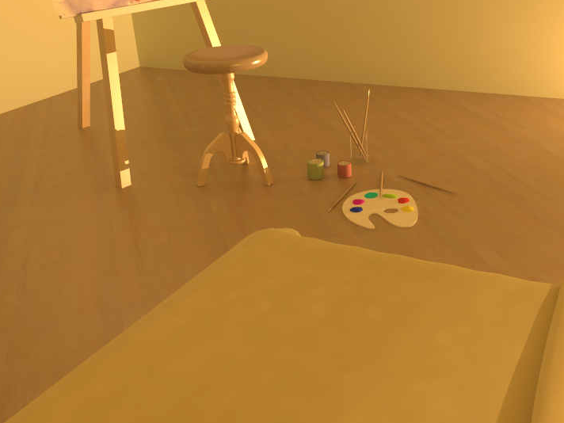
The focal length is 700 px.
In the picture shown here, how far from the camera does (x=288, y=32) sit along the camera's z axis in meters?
4.63

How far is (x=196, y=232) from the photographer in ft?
8.70

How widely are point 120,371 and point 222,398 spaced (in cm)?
20

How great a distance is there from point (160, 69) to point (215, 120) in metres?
1.50

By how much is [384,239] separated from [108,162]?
1577 mm

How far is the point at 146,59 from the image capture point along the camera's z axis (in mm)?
5348

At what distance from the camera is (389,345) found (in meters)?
1.19

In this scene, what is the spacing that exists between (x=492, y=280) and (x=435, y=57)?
307cm

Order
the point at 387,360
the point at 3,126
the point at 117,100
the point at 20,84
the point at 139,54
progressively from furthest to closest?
the point at 139,54, the point at 20,84, the point at 3,126, the point at 117,100, the point at 387,360

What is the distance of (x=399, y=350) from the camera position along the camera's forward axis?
1.18 m

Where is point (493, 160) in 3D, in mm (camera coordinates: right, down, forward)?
(947, -228, 3113)

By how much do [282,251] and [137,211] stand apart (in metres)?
1.47

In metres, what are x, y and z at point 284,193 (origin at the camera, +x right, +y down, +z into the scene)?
(0.01, -0.07, 2.94)

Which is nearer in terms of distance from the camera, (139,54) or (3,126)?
(3,126)

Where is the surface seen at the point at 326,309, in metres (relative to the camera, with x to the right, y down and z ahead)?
(0.08, 0.18, 1.31)

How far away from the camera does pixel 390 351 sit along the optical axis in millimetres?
1174

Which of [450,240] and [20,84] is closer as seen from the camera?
[450,240]

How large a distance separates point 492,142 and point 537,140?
0.21 m

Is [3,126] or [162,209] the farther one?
[3,126]

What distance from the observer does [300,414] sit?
3.45 feet

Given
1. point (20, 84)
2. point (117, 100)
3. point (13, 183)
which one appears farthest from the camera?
point (20, 84)

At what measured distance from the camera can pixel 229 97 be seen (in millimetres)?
2974

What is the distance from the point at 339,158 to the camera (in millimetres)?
3271
